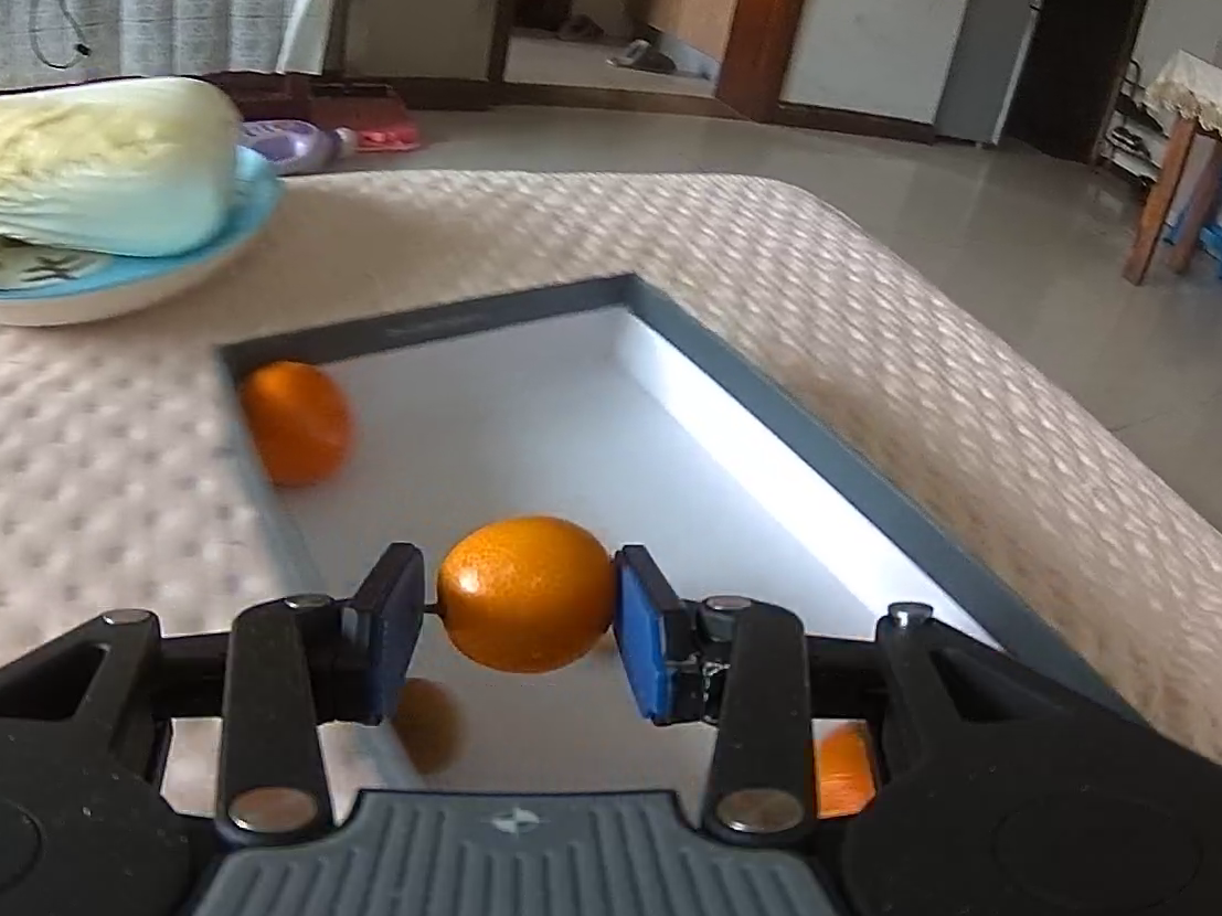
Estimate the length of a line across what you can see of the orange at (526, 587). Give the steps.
True span: about 2.7 cm
Opposite edges: (526, 517), (526, 674)
Apparent span = 674 - 517 = 157 px
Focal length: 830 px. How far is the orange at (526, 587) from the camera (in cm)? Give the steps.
Distance = focal length * true span / apparent span = 830 * 2.7 / 157 = 14.3 cm
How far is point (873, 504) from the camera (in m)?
0.24
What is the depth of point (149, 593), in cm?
21.8
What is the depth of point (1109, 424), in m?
1.41
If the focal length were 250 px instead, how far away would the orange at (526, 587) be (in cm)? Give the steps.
Distance = focal length * true span / apparent span = 250 * 2.7 / 157 = 4.3 cm
